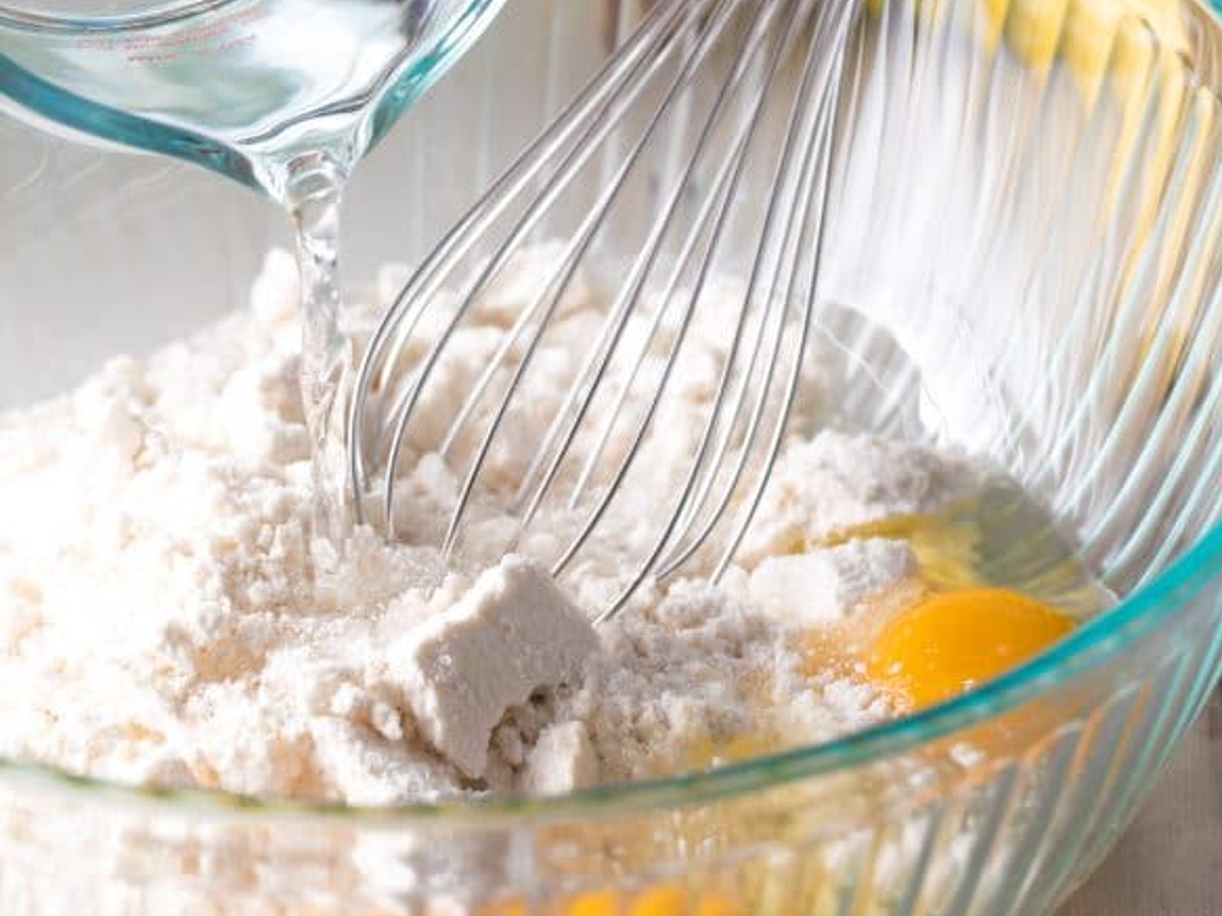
[request] Is the egg yolk at (956, 642) out past 270 millimeters from the camera?
A. Yes
B. No
[reply] A.
[request] what depth is the surface at (1179, 212) at
A. 737 millimeters
B. 264 millimeters
C. 441 millimeters
[reply] A.
[request] From this vantage point, how far off is the surface at (185, 699)?
A. 635 millimeters
B. 951 millimeters
[reply] A.
[request] Length of the straight line joining the egg yolk at (956, 642) and the surface at (1179, 212)?
A. 203 millimeters
B. 65 millimeters
C. 37 millimeters
D. 115 millimeters
[reply] D.
[request] Estimate the camera's range to the surface at (525, 78).
A. 490 millimeters
B. 819 millimeters
[reply] B.
[request] What's the camera depth reading for the surface at (1, 388)?
A. 1686 millimeters
B. 774 millimeters
[reply] B.
[request] How long would a straight line from the surface at (525, 78) to the surface at (185, 699) be?
A. 159 millimeters
B. 223 millimeters
[reply] B.
